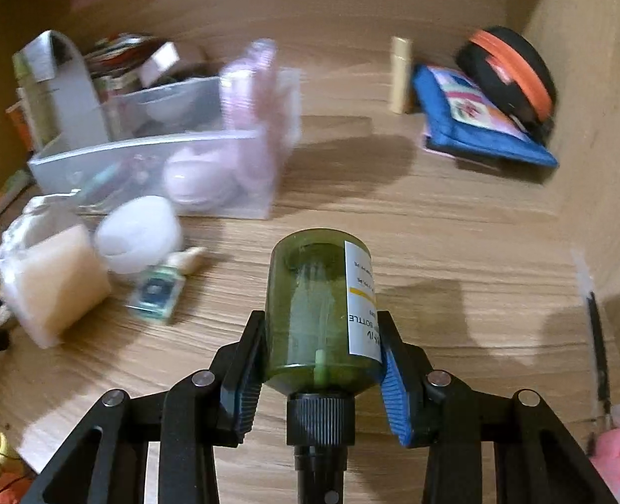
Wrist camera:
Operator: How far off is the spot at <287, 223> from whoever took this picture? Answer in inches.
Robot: Around 8.7 inches
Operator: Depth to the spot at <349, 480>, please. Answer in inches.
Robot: Around 4.1 inches
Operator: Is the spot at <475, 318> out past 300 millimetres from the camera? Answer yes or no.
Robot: No
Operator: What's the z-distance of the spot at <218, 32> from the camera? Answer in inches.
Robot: Around 13.6 inches
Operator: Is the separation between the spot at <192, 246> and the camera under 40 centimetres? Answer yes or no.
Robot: Yes
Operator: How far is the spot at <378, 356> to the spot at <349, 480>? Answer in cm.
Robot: Around 6.8 centimetres
